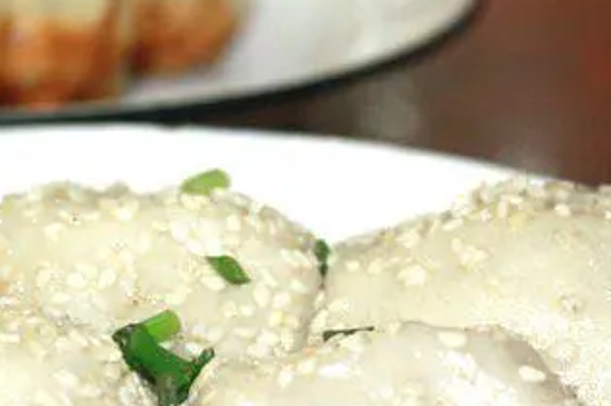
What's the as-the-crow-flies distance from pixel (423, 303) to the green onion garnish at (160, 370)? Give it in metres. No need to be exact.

Around 0.04 metres.

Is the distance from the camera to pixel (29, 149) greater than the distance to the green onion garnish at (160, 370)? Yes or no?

Yes.

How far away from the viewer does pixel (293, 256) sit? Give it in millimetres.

Around 370 millimetres.

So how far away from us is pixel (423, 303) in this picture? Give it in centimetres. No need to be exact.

Around 35 centimetres.

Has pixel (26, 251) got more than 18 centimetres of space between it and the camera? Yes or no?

Yes.

